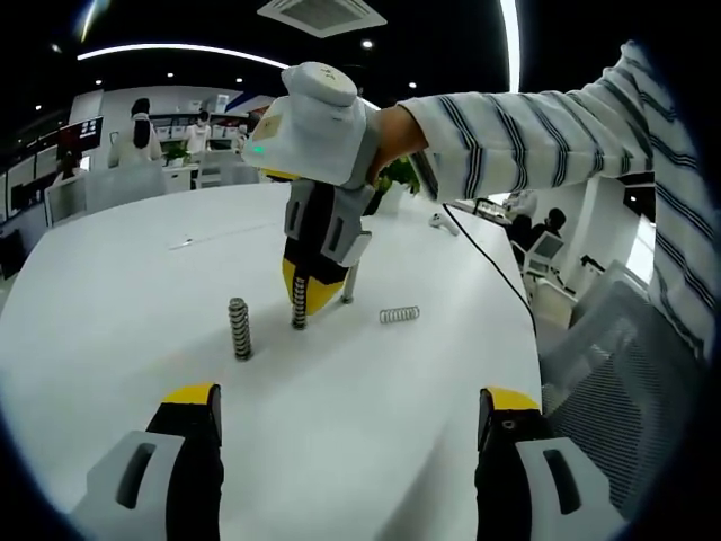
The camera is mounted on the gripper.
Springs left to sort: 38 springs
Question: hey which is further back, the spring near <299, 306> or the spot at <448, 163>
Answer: spring near <299, 306>

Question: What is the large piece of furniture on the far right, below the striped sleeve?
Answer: A grey mesh chair

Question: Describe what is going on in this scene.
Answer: A person in a striped sleeve is using a hand-held gripper with yellow-tipped jaws over a white table, with metal springs standing and lying nearby. Behind the table is a bright office-like room with a dark ceiling, where other people are standing and sitting.

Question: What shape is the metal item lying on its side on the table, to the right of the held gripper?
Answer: A coiled cylinder

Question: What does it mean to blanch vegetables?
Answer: Boil briefly, then cool in ice water

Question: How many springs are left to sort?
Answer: There are 38 springs left to sort.

